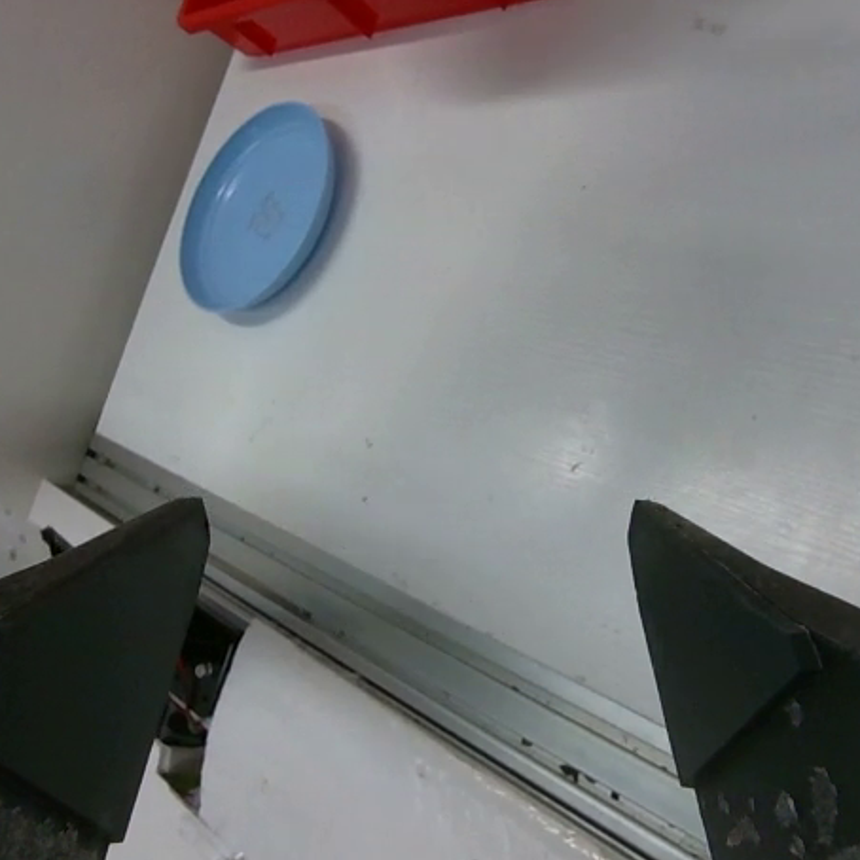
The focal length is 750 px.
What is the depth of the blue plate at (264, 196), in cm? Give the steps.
True span ≈ 19.6 cm
Edges: (210, 308), (310, 109)
Span in pixels = √((310 - 210)² + (308 - 109)²) = 223 px
Distance from the camera = focal length · true span / span in pixels = 750 · 19.6 / 223 = 65.9 cm
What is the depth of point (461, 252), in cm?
51.2
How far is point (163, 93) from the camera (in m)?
0.807
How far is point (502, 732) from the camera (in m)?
0.421
